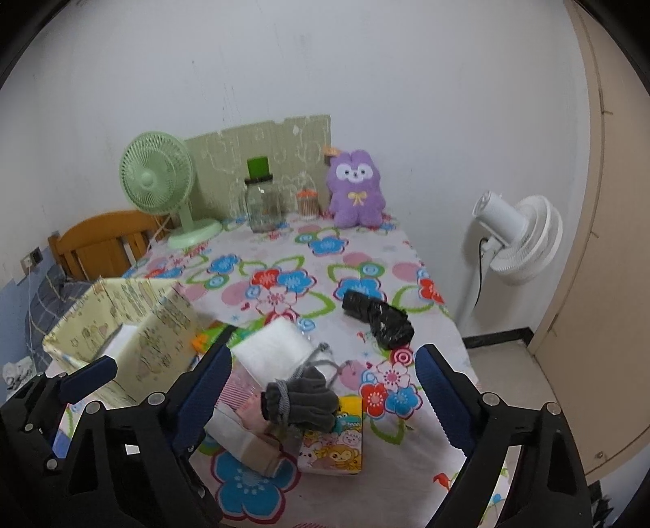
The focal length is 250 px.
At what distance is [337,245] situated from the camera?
52.3cm

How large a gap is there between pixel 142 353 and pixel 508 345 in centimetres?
151.1

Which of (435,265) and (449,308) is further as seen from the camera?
(449,308)

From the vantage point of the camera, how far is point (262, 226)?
61.2 cm

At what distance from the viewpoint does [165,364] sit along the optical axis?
0.23 m

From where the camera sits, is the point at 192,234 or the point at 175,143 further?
the point at 192,234

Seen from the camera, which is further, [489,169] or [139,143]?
[489,169]

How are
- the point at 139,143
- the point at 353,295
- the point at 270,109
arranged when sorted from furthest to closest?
the point at 270,109
the point at 139,143
the point at 353,295

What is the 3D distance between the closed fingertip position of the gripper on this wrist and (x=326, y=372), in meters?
0.12

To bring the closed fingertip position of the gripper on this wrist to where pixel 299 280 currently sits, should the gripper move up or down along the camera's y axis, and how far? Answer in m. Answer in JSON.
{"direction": "up", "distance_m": 0.033}

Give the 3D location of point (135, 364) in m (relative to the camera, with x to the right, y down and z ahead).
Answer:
(-0.181, 0.083, 0.181)

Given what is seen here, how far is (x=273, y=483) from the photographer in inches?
6.29

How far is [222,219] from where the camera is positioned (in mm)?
751

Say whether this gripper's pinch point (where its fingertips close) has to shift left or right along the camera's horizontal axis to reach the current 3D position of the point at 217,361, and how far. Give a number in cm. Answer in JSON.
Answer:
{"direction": "left", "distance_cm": 4.6}

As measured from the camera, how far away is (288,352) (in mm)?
240

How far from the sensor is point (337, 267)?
0.45 m

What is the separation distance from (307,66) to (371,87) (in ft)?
0.61

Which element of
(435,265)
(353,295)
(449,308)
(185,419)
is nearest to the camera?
(185,419)

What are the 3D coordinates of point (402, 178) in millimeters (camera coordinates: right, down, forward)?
(234, -294, 667)

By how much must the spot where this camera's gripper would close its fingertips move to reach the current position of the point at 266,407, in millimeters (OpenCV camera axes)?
(-46, 66, 46)

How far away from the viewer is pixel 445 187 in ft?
2.20

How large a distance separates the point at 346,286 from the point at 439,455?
28.5 cm

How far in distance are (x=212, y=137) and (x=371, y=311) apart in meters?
0.67

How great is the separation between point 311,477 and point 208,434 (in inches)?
4.46

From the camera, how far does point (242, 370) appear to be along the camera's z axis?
25.0cm

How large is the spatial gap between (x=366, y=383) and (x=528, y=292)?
1.12 metres

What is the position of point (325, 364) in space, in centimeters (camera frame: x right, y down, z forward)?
(0.2, 8.6, 24.0)
